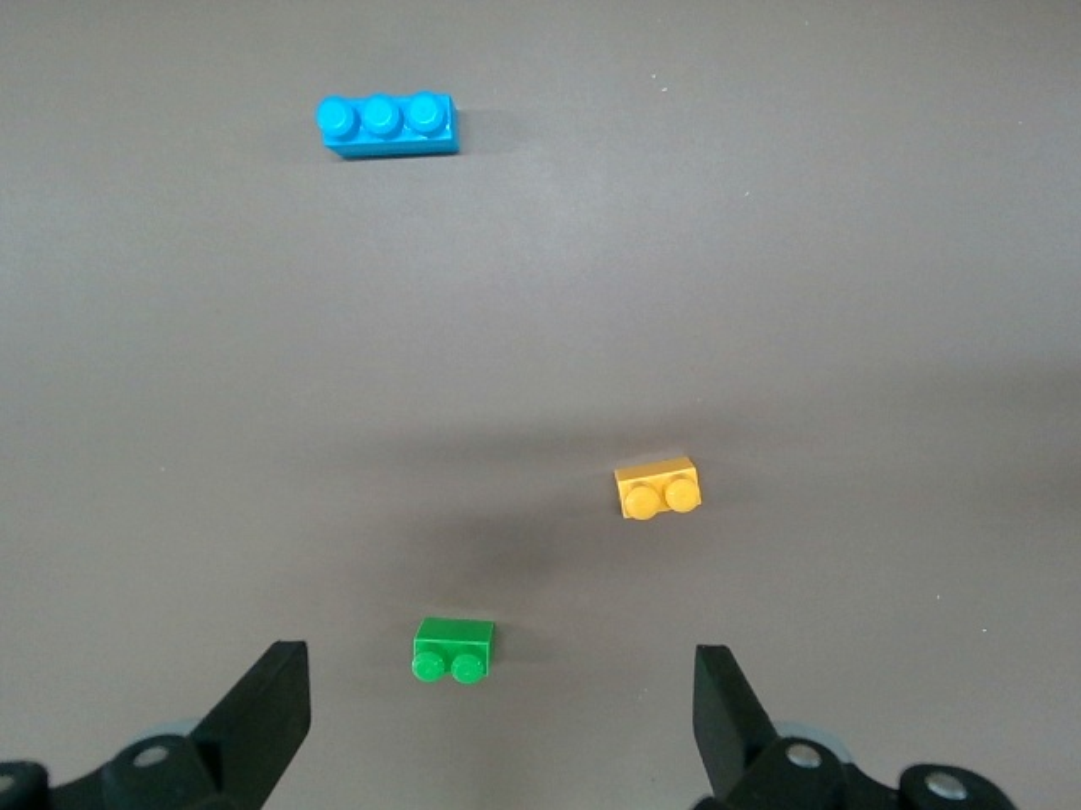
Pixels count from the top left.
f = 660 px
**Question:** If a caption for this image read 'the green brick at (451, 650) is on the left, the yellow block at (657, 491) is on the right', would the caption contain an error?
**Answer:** no

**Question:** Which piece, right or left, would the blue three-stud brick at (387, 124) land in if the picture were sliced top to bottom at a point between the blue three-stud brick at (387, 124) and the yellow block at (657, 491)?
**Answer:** left

